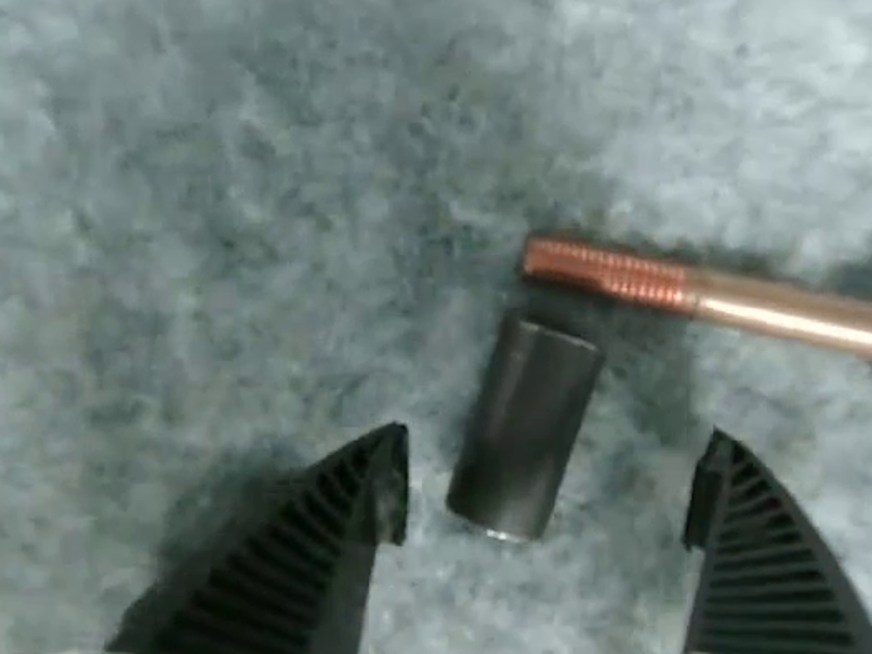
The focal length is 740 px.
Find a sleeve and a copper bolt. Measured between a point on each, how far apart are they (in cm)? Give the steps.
Sleeve: pixel (527, 429), depth ≈ 12.3 cm
Copper bolt: pixel (747, 310), depth ≈ 12.4 cm
Gap in the image plane ≈ 4.2 cm
Depth gap = 12.4 − 12.3 = 0.1 cm
Total distance = √(gap in the image plane² + depth gap²) = √(4.2² + 0.1²) = 4.2 cm
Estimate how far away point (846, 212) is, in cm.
13.4
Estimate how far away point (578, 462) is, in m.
0.133
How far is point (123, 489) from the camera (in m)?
0.136
